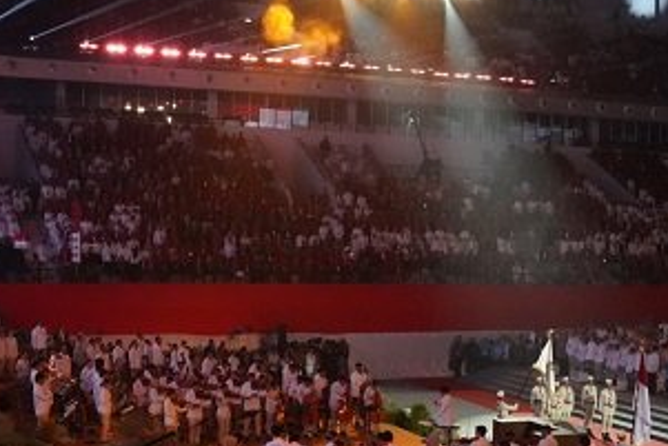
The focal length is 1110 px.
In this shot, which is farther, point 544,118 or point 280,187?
point 544,118

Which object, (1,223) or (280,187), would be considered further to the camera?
(280,187)

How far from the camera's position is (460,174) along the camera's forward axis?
42.3 metres

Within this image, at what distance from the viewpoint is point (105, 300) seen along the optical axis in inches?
1044

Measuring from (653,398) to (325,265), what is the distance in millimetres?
9360

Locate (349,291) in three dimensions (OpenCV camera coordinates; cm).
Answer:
(42, 183, 2952)

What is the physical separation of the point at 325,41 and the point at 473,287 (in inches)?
624

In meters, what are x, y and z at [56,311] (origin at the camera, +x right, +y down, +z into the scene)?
(-6.43, 2.08, 26.11)

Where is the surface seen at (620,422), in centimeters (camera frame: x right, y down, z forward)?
(636, 443, 2425)

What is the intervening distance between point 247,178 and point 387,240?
4.95 metres

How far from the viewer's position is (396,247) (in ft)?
107

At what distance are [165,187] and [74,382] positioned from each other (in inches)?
514

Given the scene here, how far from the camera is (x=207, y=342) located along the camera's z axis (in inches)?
1039

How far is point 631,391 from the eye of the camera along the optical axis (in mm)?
26280

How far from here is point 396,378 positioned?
2996cm

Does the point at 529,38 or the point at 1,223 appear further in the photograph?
the point at 529,38

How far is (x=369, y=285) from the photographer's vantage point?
2987 cm

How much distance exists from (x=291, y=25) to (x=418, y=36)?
28.1 feet

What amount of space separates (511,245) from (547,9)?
59.3 feet

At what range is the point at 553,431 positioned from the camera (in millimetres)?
18130

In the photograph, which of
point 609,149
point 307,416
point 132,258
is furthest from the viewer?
point 609,149

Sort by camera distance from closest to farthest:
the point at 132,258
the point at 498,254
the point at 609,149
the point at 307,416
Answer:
the point at 307,416 < the point at 132,258 < the point at 498,254 < the point at 609,149

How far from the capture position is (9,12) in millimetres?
37252
